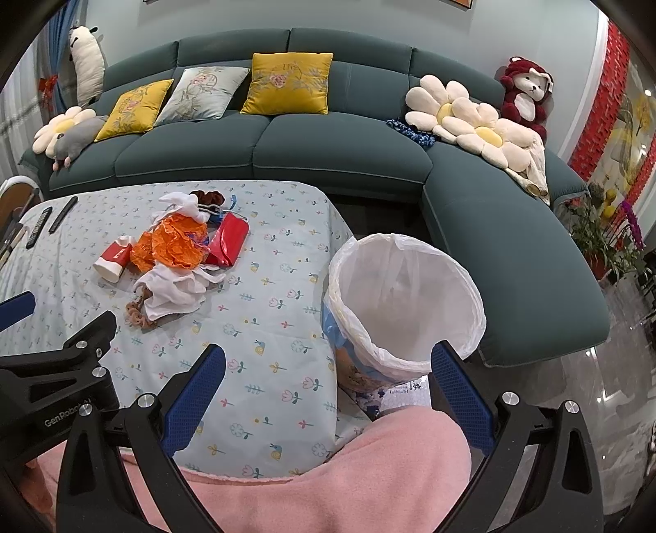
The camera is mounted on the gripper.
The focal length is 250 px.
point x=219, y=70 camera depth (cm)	89.4
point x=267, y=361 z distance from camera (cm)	30.2
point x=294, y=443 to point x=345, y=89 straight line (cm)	144.1
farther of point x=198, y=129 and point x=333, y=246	point x=198, y=129
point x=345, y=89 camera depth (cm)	107.5
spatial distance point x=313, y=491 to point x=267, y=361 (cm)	17.2
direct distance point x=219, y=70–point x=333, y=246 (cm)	122.7
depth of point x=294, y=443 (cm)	24.2
